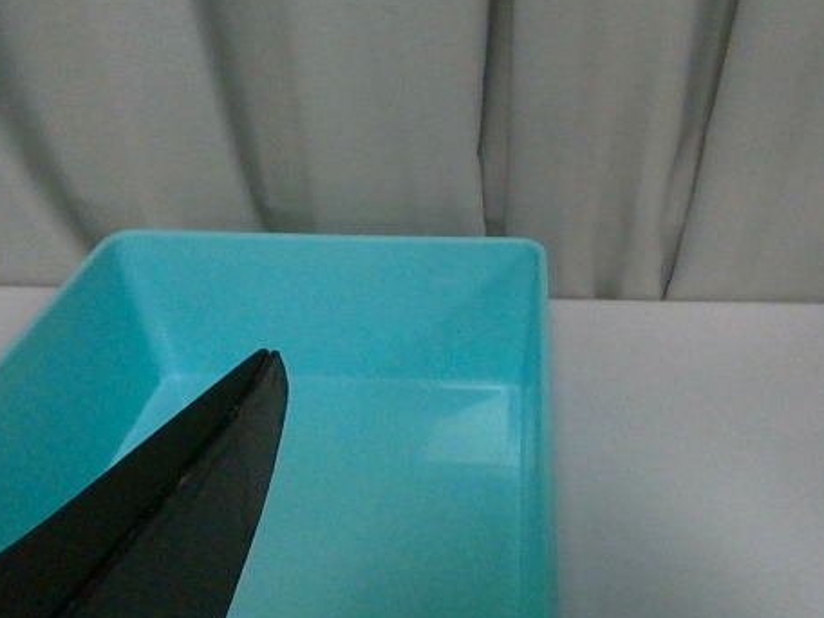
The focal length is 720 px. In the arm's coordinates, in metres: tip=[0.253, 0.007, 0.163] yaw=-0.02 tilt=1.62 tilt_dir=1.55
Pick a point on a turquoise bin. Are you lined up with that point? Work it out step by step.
Turquoise bin: pixel (411, 508)
Going straight down, the gripper lands: below the picture
Gap right in the picture: about -0.049 m
Gap up in the picture: about 0.175 m
Picture right, in the arm's axes = (cos(yaw), sin(yaw)) = (cos(-0.02), sin(-0.02)) = (1.000, -0.020)
Picture up, in the arm's axes = (-sin(yaw), cos(yaw)) = (0.020, 1.000)
Move = gap right * picture right + gap up * picture up = -0.049 * (1.000, -0.020) + 0.175 * (0.020, 1.000) = (-0.045, 0.176) m
New position = tip + move = (0.253, 0.007) + (-0.045, 0.176) = (0.208, 0.183) m
Length of the move = sqrt((-0.045)^2 + 0.176^2) = 0.182 m
Lined up (within 0.02 m)? 0.182 >= 0.02, so no
